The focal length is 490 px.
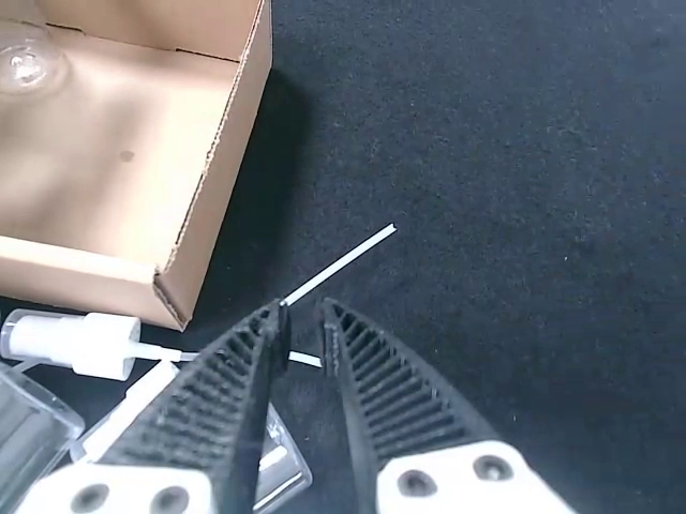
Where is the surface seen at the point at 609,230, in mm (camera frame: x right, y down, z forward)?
(126, -10, 226)

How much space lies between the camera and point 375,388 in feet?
0.33

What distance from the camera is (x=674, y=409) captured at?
19.1 cm

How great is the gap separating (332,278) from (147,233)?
8.1 centimetres

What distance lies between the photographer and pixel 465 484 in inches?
3.01

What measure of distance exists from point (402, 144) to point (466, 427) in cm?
17.4

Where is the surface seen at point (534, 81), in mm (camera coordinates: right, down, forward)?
(107, -92, 265)

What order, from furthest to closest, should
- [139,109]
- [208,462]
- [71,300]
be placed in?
[139,109] → [71,300] → [208,462]

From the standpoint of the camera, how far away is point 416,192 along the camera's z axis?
227 millimetres

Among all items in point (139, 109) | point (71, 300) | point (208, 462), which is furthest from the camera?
point (139, 109)

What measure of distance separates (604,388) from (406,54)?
7.50 inches

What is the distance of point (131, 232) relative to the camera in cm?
20.6

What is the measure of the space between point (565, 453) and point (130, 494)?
16.3 centimetres

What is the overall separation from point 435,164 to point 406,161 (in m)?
0.01

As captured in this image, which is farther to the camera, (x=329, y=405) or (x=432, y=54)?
(x=432, y=54)

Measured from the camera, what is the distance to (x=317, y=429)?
0.581 feet

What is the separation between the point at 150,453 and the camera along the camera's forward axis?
0.270 ft

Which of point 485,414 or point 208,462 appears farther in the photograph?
point 485,414

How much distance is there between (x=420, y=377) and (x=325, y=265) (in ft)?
0.36

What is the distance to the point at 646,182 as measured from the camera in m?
0.24

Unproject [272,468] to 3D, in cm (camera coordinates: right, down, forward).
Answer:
(-2.1, 7.2, 16.2)

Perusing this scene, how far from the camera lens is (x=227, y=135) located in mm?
186

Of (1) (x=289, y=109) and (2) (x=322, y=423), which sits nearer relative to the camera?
(2) (x=322, y=423)
